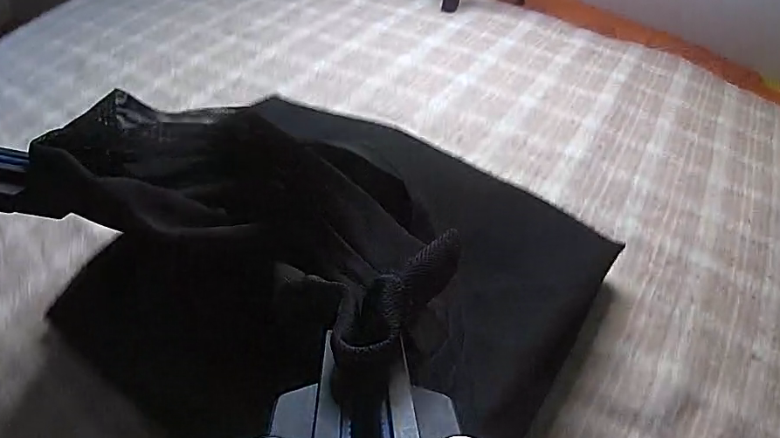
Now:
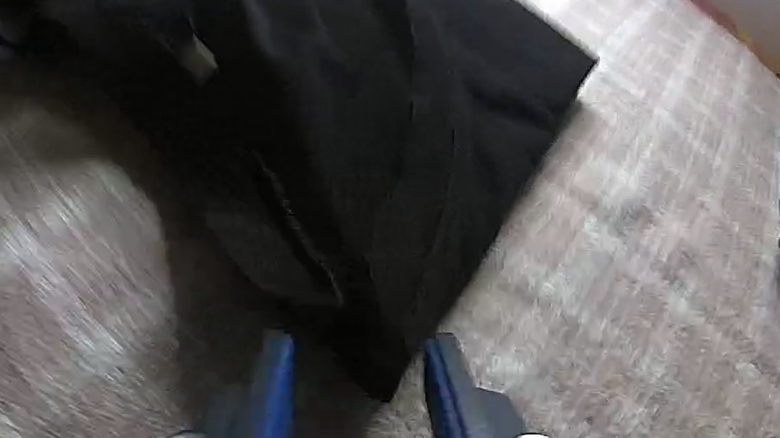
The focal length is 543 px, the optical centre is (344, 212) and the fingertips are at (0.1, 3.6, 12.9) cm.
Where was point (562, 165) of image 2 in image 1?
[600, 384]
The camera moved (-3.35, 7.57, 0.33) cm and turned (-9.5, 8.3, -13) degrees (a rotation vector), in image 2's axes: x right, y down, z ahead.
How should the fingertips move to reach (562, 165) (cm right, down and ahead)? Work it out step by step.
In image 1: (600, 384)
Lens distortion: too large to triangulate
Depth ~ 22.2 cm
Right of the camera ~ 9.5 cm
Down from the camera ~ -2.0 cm
From the fingertips = (right, down, depth) - fingertips = (9.5, -2.0, 22.2) - (0.1, 3.6, 12.9) = (9.4, -5.6, 9.3) cm
Between the fingers? no
